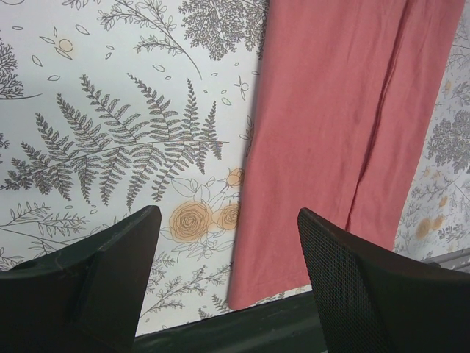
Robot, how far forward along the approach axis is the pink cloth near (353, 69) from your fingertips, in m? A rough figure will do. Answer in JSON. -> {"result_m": 0.19}
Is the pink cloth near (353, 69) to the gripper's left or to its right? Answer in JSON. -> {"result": "right"}
